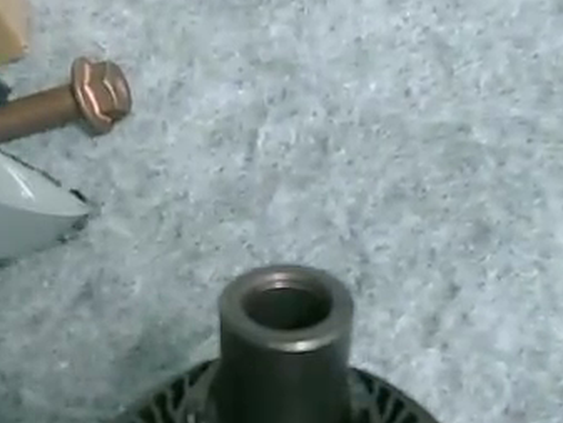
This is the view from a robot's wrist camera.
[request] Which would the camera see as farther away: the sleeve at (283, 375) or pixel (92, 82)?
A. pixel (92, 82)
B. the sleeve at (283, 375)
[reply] A
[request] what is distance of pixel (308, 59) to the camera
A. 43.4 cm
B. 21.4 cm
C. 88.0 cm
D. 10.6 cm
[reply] B
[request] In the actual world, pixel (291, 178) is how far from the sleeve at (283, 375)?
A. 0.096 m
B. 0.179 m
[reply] A
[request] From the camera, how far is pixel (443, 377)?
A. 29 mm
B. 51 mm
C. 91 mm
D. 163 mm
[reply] D
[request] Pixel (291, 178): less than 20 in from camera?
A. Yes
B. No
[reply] A
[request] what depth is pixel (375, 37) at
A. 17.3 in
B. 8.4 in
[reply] B
